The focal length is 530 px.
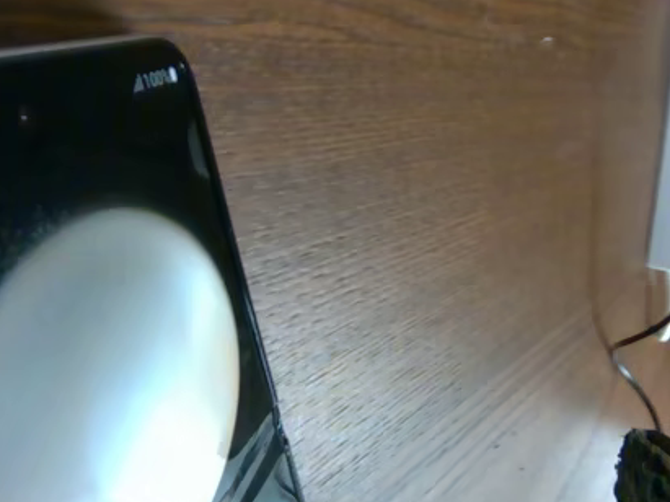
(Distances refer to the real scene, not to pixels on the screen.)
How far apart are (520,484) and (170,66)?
0.864 ft

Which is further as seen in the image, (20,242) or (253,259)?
(253,259)

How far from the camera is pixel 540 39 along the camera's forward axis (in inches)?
7.69

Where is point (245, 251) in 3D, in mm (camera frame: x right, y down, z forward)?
(-19, 0, 115)

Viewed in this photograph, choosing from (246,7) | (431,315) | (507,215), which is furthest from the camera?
(507,215)

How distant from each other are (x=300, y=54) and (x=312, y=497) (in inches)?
4.45

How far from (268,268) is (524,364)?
0.16 metres

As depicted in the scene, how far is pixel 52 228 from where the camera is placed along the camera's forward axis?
70 mm

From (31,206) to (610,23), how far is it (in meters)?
0.27

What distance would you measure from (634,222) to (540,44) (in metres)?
0.20

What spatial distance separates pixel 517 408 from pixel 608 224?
13.0cm

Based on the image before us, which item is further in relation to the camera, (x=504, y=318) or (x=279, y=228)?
(x=504, y=318)

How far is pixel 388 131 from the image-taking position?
14.2cm

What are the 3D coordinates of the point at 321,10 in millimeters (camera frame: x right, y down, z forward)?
(-3, -53, 120)

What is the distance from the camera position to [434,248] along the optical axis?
167mm

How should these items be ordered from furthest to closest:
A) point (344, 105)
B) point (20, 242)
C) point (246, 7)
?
point (344, 105), point (246, 7), point (20, 242)

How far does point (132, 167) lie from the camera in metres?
0.08

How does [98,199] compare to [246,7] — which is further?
[246,7]

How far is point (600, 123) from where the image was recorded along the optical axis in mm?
257

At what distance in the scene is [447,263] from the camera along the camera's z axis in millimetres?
175

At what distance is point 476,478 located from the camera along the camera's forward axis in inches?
8.73

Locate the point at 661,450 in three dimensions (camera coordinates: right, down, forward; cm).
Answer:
(5.4, 3.3, 8.2)

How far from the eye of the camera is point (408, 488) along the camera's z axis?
0.18 metres
